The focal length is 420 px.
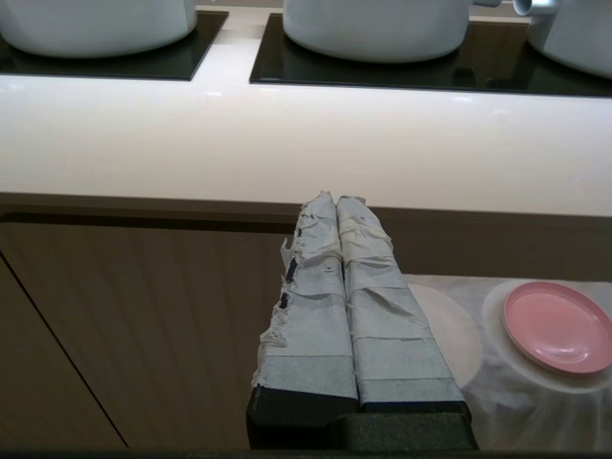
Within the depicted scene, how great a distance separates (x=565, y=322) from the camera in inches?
30.79

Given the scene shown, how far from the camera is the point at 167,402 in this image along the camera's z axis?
2.145 feet

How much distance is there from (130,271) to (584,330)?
790 millimetres

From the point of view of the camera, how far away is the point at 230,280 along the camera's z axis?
453 millimetres

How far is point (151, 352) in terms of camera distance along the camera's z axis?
55.4cm

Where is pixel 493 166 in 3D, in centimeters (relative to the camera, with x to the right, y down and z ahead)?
(20.1, -6.8, 44.6)

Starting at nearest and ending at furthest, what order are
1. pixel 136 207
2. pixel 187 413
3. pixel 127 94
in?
pixel 136 207 → pixel 127 94 → pixel 187 413

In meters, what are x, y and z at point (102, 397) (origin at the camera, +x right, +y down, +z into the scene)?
(-0.323, 0.267, 0.648)

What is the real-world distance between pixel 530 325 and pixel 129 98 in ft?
2.554

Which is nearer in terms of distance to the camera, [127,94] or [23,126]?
[23,126]

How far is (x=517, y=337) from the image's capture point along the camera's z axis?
29.71 inches

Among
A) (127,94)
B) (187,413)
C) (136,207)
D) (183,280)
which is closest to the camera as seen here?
(136,207)

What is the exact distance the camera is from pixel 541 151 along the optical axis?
0.473 m

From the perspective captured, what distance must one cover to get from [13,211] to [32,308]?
0.147m

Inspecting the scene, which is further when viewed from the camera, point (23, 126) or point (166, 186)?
point (23, 126)

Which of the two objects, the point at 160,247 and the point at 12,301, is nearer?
the point at 160,247

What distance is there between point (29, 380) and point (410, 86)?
2.334 feet

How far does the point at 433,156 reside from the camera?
1.493 ft

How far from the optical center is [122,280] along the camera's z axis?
0.456 m

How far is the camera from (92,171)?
0.411 meters

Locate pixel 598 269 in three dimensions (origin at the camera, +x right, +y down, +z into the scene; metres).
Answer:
(0.311, 0.043, 0.442)

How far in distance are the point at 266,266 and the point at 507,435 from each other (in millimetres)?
582

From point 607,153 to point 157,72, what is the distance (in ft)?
1.946
